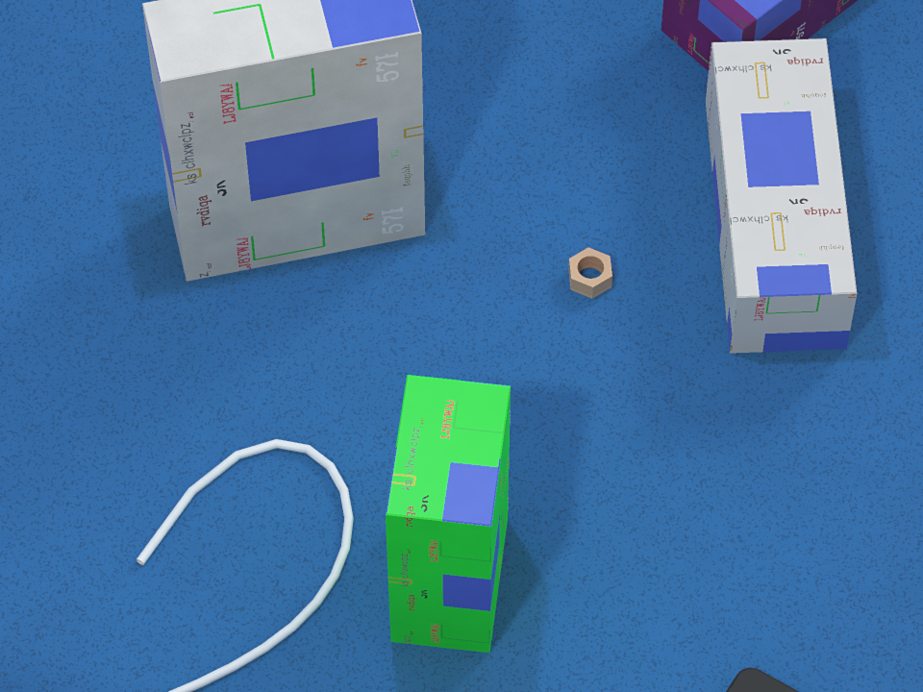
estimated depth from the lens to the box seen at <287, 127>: 2.03m.
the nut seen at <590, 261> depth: 2.14m.
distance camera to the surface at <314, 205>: 2.10m.
